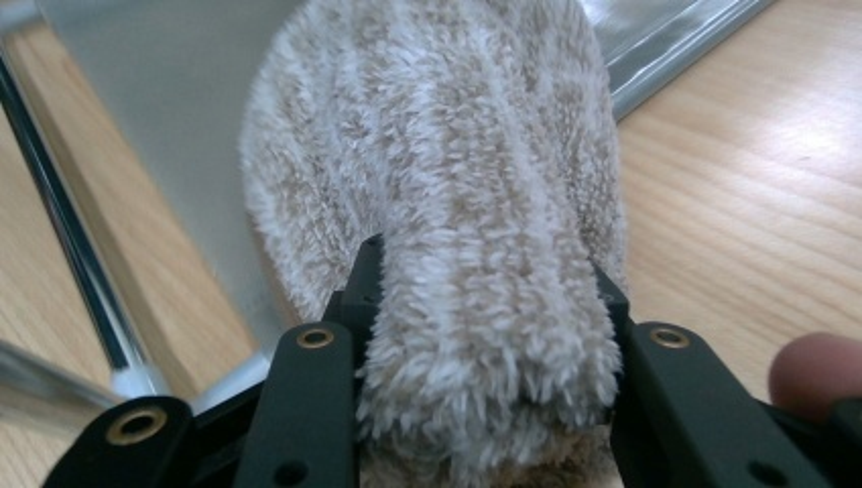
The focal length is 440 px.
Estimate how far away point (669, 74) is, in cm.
17.5
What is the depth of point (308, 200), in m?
0.115
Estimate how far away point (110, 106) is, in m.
0.192
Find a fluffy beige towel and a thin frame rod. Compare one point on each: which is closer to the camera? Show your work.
Fluffy beige towel: pixel (448, 153), depth ≈ 8.8 cm
Thin frame rod: pixel (62, 234), depth ≈ 15.3 cm
Comparison: 8.8 < 15.3
Closer: fluffy beige towel
